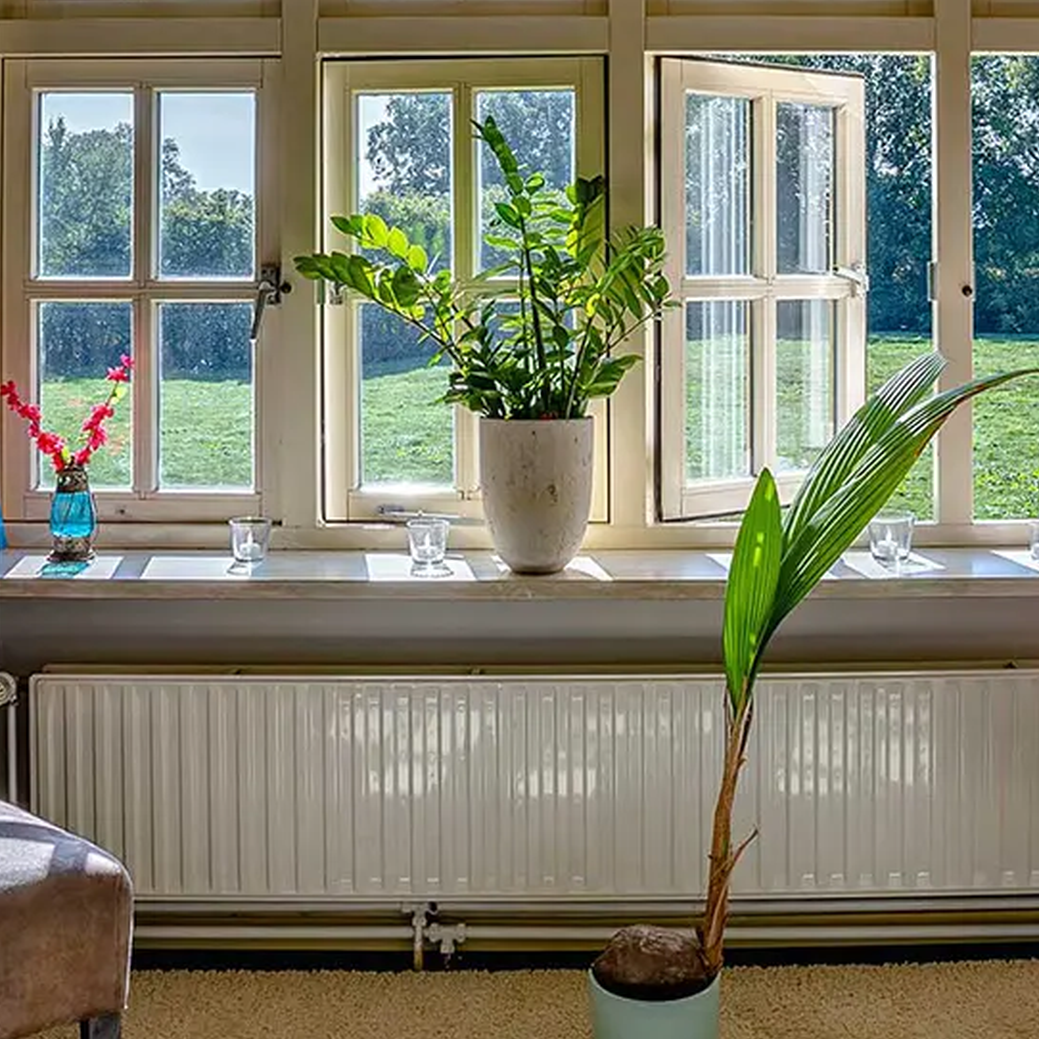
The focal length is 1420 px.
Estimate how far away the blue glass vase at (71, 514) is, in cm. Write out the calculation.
Opposite edges: (72, 465), (71, 564)
Actual size: about 18.1 cm
Size in pixels = sqrt((72 - 71)^2 + (564 - 465)^2) = 99 px
Distance from the camera = focal length * actual size / size in pixels = 1420 * 18.1 / 99 = 259.6 cm
